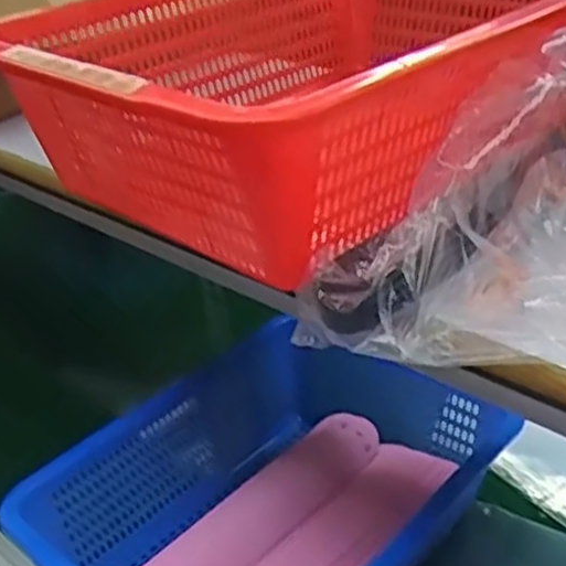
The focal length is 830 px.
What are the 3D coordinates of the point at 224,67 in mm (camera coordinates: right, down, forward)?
(-47, -173, 667)

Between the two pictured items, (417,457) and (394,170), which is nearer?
(394,170)

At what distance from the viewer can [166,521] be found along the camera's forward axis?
818 millimetres

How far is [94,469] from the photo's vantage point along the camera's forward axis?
0.76 metres

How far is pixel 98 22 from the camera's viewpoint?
586 millimetres

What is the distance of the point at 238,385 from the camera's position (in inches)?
34.19

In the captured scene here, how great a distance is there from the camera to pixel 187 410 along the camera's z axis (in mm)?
831

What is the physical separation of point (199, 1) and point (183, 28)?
0.089 ft

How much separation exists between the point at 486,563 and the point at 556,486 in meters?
0.12

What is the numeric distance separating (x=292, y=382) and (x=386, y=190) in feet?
1.62

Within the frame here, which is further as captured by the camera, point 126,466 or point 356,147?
point 126,466

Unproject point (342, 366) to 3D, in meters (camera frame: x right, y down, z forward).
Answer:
(0.069, 0.096, 0.960)

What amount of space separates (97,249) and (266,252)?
1.01 metres

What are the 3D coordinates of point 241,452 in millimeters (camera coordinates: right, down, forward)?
(-44, 179, 879)

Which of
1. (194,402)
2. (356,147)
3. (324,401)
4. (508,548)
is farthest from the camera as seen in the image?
(324,401)

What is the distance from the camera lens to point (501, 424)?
2.381 ft

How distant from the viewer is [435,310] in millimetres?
386

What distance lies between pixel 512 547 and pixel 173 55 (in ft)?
1.72

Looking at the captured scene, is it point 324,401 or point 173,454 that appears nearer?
point 173,454

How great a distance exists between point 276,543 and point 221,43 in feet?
1.41

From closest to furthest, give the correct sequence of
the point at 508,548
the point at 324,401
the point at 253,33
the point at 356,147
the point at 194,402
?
the point at 356,147
the point at 253,33
the point at 508,548
the point at 194,402
the point at 324,401

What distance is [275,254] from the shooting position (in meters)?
0.43

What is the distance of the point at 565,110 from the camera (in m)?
0.41
